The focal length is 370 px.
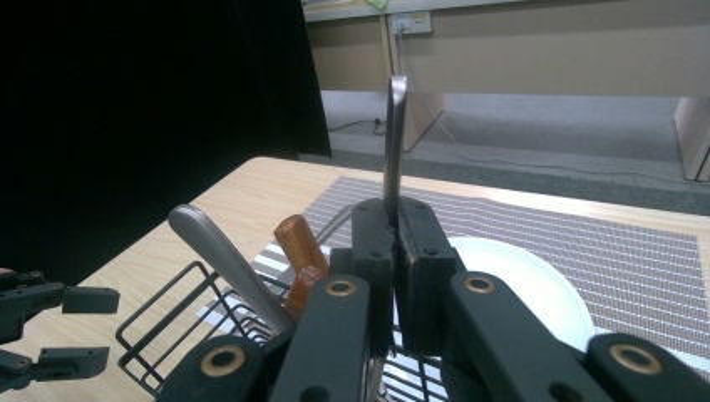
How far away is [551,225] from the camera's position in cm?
41.9

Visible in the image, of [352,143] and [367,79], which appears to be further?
[352,143]

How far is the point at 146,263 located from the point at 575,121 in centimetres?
208.4

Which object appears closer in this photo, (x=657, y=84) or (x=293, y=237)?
(x=293, y=237)

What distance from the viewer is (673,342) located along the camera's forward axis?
0.288m

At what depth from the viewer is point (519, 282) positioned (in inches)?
13.93

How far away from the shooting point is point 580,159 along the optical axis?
5.341 feet

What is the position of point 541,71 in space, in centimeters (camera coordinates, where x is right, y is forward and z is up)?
(72.5, 140.3, 50.7)

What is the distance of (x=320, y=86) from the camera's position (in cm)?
192.1

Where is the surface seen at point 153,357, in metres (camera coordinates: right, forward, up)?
(-0.208, 0.373, -0.161)

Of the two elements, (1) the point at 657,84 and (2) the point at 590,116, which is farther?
(2) the point at 590,116

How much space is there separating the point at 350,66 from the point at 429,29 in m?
0.433

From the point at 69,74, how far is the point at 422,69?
129.3cm

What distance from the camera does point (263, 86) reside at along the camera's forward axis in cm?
154.1

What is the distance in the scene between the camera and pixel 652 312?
312 millimetres

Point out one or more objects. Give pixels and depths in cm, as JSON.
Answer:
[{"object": "steel utensil handle", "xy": [394, 143], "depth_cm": 9.2}]

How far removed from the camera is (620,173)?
150.0 centimetres

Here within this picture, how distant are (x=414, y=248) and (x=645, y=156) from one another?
1.944 metres
